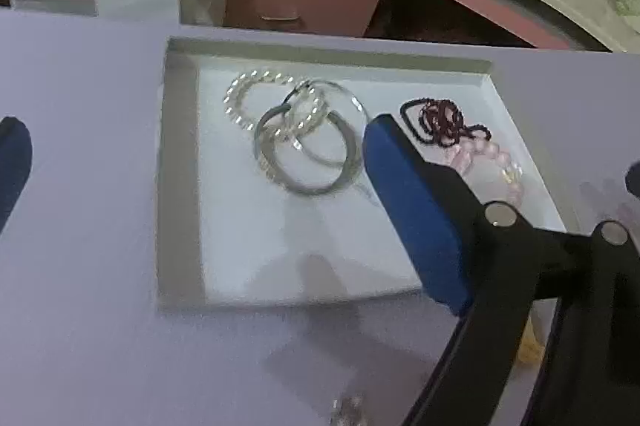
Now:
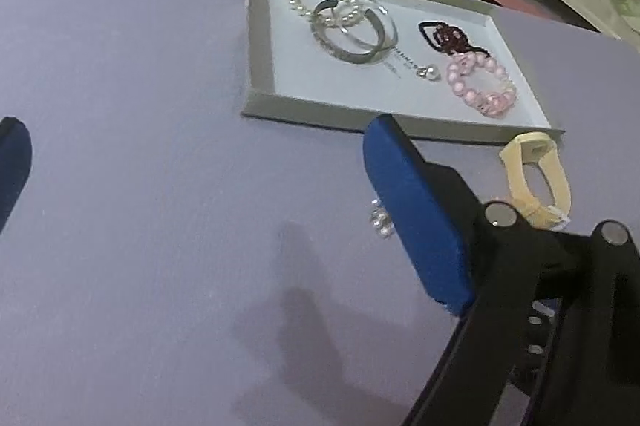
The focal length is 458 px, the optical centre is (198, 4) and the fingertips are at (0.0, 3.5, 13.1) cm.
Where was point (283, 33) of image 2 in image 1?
[216, 162]
